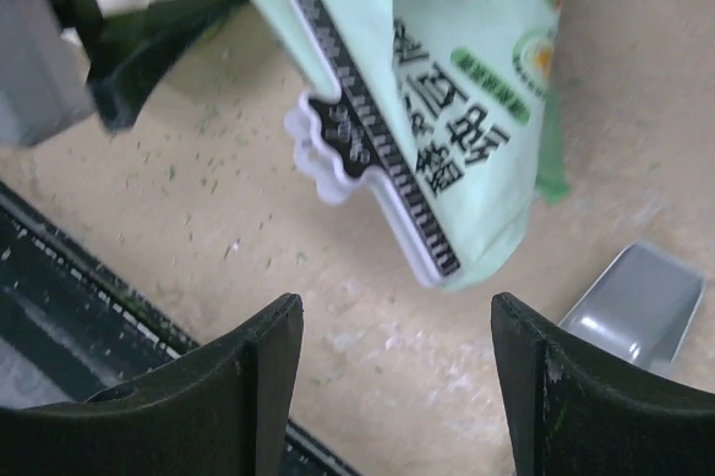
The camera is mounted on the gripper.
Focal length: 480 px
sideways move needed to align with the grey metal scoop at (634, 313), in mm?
170 right
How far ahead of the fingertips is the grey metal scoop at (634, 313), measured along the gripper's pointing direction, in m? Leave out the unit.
0.098
